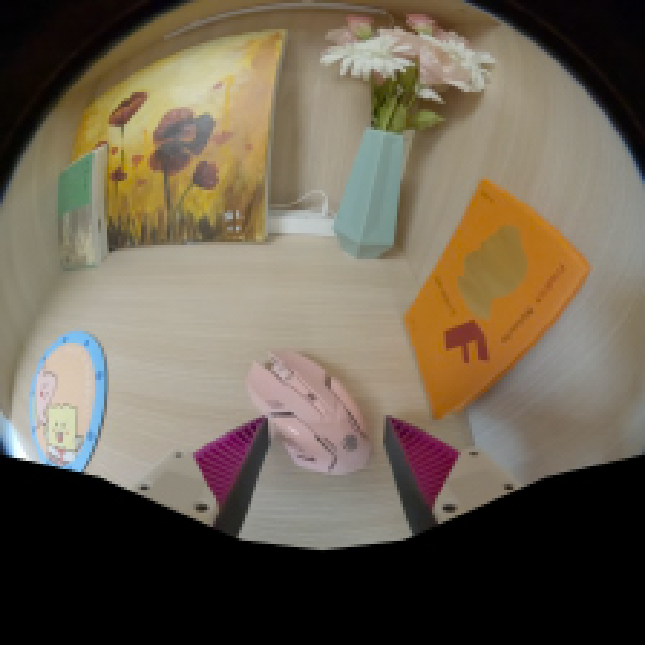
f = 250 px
(1) how far away is the surface at (335, 263) from the camera in this shot
Round it. Tell me briefly.
Solution: Close to 37cm.
(2) From where this photo was taken, how far away is the surface at (439, 384)? Round it. Tell me briefly.
Solution: Roughly 21cm from the viewpoint.
(3) the surface at (315, 243) further than 80cm from cam
Solution: No
